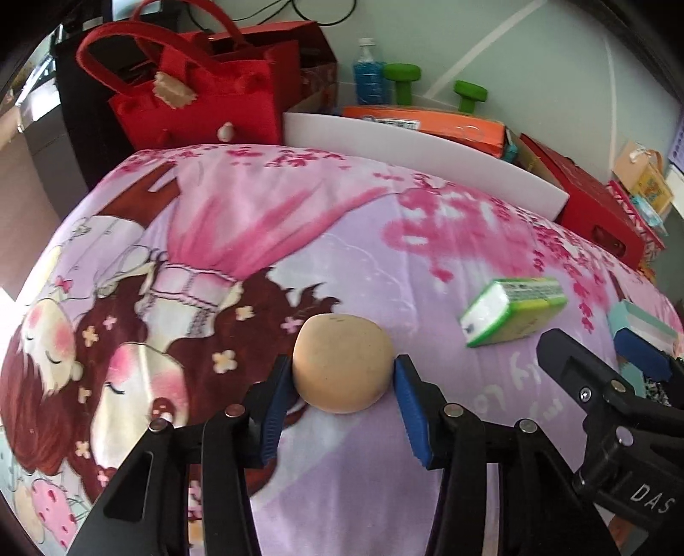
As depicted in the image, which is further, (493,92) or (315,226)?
(493,92)

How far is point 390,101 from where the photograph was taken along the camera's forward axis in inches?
16.92

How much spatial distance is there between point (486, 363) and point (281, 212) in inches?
7.29

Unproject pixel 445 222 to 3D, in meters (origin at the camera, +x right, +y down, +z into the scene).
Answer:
(0.092, -0.063, 0.212)

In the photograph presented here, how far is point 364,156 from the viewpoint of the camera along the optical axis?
0.964 feet

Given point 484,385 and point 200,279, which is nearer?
point 484,385

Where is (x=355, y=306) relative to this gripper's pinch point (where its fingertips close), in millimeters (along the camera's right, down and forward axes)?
(9, -28, 24)

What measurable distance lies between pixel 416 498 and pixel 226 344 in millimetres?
127

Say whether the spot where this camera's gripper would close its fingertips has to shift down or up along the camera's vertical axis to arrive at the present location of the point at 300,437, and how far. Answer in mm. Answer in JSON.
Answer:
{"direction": "down", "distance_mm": 32}

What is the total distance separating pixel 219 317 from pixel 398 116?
0.33 m

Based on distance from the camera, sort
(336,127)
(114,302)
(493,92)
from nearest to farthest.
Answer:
(114,302) < (336,127) < (493,92)

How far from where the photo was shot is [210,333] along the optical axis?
0.442 feet

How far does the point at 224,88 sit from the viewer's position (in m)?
0.22

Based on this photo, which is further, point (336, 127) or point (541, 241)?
point (336, 127)

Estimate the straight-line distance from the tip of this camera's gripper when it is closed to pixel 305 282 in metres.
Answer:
0.06

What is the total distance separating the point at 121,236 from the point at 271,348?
0.17m

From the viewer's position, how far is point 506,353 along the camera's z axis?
147 mm

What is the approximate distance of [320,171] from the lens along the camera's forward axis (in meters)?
0.24

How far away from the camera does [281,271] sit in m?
0.17

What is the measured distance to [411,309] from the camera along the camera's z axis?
157 mm

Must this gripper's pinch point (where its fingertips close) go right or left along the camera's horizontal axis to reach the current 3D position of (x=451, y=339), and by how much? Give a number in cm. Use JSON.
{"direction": "right", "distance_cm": 6.7}

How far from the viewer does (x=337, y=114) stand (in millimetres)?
451

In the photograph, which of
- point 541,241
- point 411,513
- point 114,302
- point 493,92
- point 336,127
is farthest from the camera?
point 493,92

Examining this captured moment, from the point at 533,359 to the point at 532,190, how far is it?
25.2 cm

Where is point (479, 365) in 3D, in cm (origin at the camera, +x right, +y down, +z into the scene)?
(8.5, 4.4, 14.1)

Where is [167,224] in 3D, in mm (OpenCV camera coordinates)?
(-144, -58, 178)

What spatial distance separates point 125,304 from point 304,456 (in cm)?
14.7
